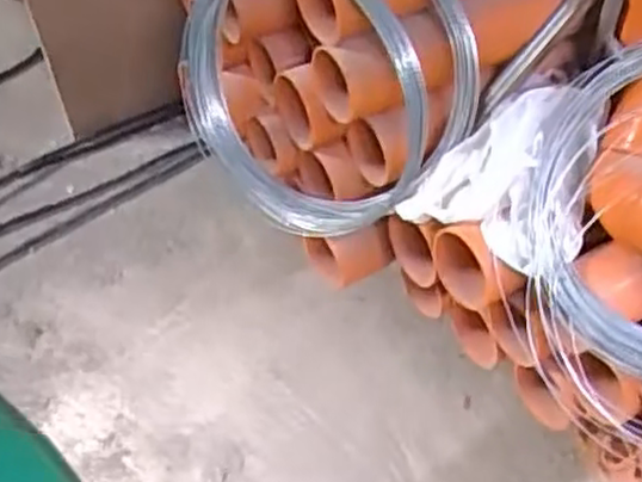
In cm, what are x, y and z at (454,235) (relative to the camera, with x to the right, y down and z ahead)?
(17.1, -0.7, 107.1)

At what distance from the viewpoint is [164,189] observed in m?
1.822

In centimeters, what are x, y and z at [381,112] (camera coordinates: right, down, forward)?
(8.4, -17.8, 117.1)

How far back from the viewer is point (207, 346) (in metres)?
1.539

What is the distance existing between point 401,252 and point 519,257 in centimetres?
22.5

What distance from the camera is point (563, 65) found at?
1228mm

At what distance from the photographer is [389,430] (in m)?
1.442

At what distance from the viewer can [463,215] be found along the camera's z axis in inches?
41.59

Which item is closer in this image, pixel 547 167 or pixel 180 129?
pixel 547 167

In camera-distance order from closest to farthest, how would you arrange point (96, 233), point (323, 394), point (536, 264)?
point (536, 264) < point (323, 394) < point (96, 233)

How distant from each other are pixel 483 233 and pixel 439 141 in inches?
8.12

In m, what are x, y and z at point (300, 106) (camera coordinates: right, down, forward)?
(-0.029, -0.195, 1.242)

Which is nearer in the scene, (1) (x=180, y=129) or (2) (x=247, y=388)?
(2) (x=247, y=388)

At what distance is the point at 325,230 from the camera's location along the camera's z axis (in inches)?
47.61

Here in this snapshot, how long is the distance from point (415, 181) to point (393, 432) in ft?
1.665

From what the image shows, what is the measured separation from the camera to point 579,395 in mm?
1064

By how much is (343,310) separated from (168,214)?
0.442 metres

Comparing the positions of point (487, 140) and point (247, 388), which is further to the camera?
point (247, 388)

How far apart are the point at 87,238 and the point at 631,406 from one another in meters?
1.110

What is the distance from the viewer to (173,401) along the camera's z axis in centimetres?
147.3

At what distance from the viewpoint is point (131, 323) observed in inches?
61.51

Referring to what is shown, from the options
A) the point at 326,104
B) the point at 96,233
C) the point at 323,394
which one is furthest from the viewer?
the point at 96,233

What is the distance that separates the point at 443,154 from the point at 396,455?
55.9 centimetres
